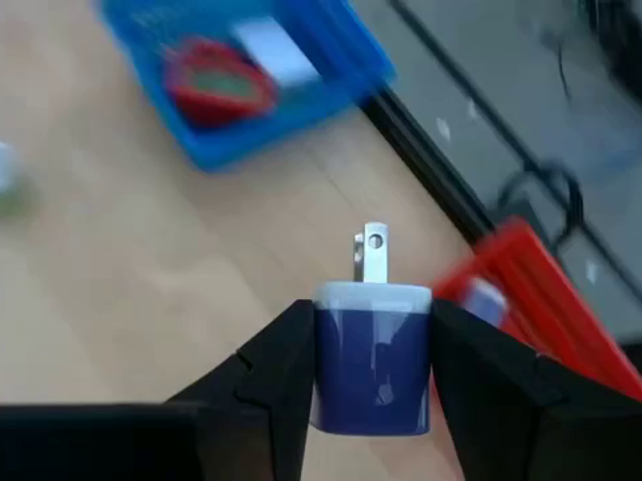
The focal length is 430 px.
[INFO] depth at the small blue charger plug at (373, 350) (centimeters): 9.2
[INFO] pixel (617, 382) observed depth (centimeters): 28.1
[INFO] range to pixel (384, 389) (centimeters): 9.2
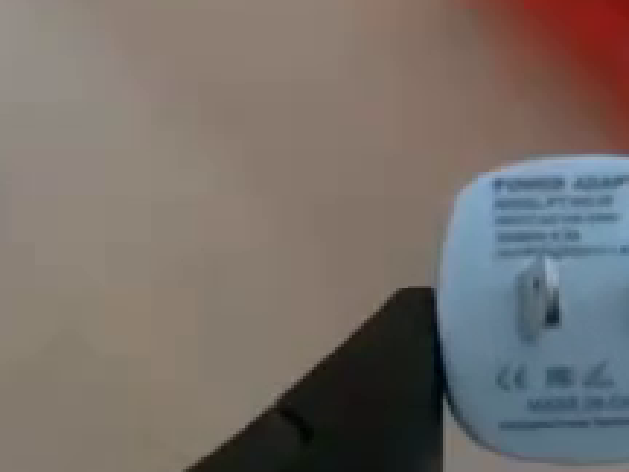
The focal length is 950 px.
[INFO] depth at pixel (240, 336) (centimeters): 19.3
[INFO] pixel (566, 237) observed depth (centimeters): 9.1
[INFO] range to the small white power adapter at (592, 307) (centimeters): 8.9
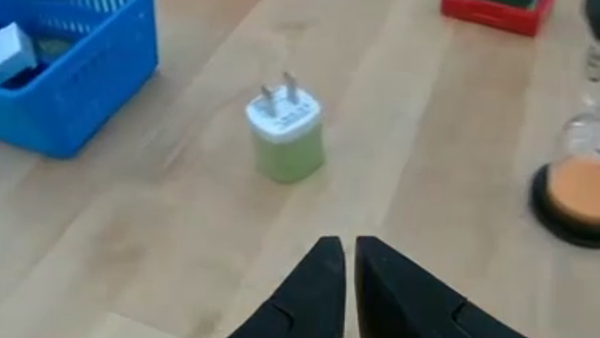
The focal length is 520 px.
[INFO] depth at pixel (564, 180) (centimeters): 21.2
[INFO] the green-and-white charger at (286, 133) observed depth (centimeters): 22.8
[INFO] range to pixel (316, 200) (centimeters): 24.2
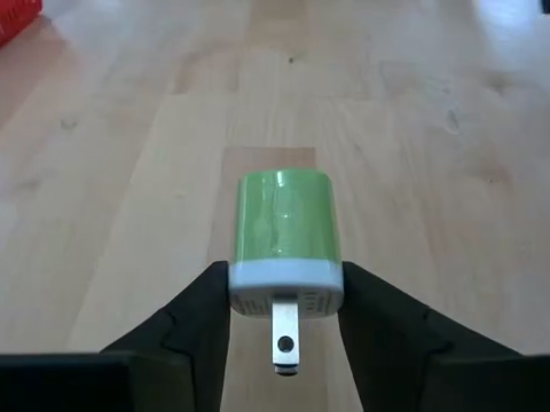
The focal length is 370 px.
[INFO] depth at pixel (120, 164) (centimeters): 19.2
[INFO] the small green charger at (285, 246) observed depth (centimeters): 8.5
[INFO] range to pixel (379, 165) (centimeters): 19.1
